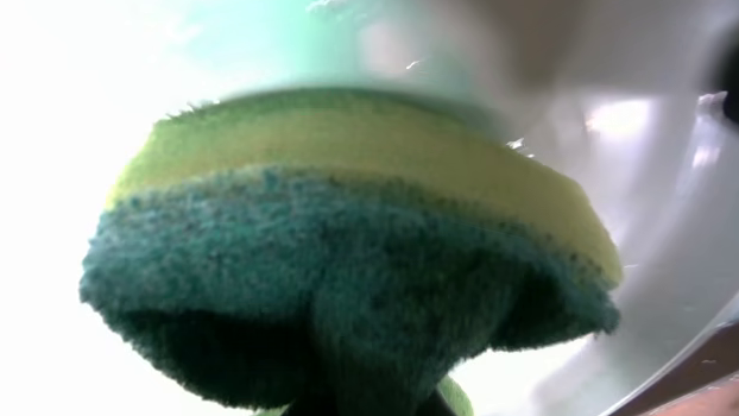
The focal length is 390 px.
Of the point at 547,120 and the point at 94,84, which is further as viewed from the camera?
the point at 547,120

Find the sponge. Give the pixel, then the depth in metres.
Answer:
(347, 268), 0.070 metres

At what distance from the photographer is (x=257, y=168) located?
0.066m

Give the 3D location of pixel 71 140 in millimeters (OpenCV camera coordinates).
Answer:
(-50, -11, 65)

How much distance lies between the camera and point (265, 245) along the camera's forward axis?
2.76 inches

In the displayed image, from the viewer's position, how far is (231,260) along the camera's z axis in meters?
0.072

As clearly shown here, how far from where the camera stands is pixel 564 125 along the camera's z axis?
0.086 metres

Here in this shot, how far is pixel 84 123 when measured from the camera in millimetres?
64

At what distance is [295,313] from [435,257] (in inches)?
1.21

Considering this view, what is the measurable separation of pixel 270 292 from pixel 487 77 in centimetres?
6.0

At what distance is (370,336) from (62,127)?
6.3cm

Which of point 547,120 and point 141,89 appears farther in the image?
point 547,120

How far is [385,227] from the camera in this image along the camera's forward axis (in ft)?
0.219

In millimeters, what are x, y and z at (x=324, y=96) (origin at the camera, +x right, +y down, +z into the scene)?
(-8, -20, 70)

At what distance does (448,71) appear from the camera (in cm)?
7.2

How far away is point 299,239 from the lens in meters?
0.069

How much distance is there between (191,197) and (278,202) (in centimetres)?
1.5
